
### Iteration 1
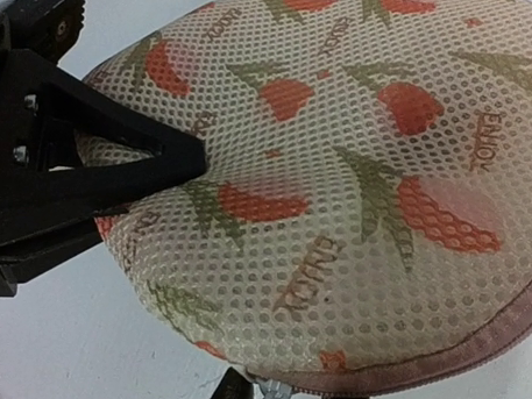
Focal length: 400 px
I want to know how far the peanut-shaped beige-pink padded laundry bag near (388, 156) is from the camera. 109 mm
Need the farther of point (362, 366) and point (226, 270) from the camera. Point (226, 270)
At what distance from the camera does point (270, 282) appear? 91 mm

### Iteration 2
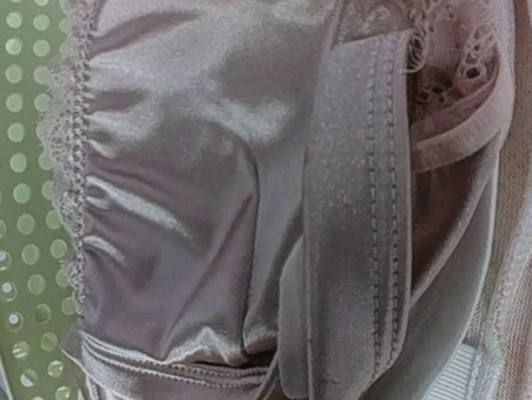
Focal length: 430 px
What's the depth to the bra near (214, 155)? 115 mm

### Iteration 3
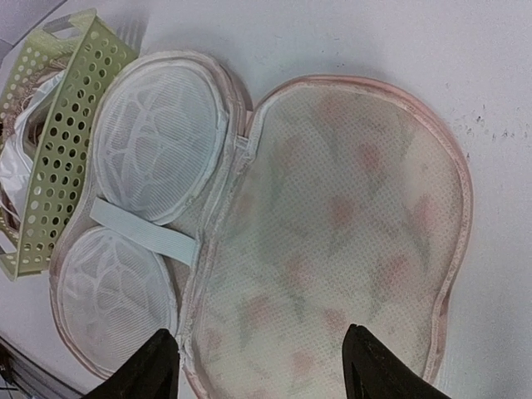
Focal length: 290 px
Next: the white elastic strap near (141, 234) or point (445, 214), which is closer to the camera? Point (445, 214)
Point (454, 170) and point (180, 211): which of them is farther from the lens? Point (180, 211)
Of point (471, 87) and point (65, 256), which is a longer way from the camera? Point (65, 256)

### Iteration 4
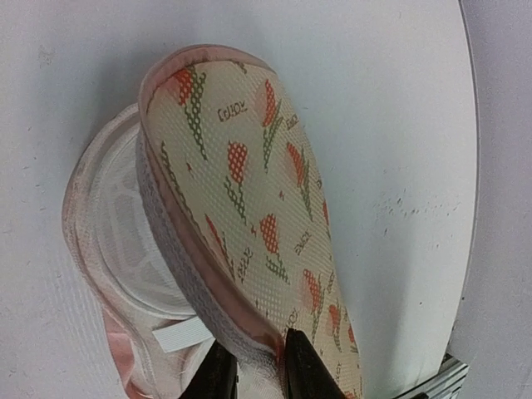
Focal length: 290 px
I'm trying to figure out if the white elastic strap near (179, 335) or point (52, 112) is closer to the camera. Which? Point (52, 112)
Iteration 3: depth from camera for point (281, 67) 225 mm
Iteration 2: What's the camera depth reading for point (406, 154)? 82 mm
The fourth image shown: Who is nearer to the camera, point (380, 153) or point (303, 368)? Point (303, 368)
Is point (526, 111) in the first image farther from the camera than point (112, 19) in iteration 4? No
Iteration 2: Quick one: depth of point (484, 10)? 86 mm
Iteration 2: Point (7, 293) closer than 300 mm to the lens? Yes
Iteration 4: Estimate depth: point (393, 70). 247 mm
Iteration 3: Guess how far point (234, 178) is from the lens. 212 mm
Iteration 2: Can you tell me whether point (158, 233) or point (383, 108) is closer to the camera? Point (383, 108)
